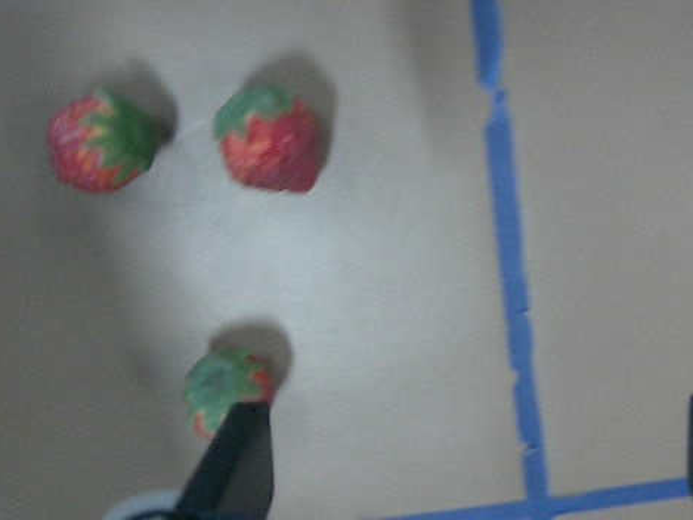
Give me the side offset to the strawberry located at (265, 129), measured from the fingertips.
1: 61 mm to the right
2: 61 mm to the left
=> 2: 61 mm to the left
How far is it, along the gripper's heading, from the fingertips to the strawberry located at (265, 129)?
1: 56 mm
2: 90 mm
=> 1: 56 mm
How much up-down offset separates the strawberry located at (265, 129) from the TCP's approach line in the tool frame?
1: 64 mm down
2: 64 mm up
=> 2: 64 mm up
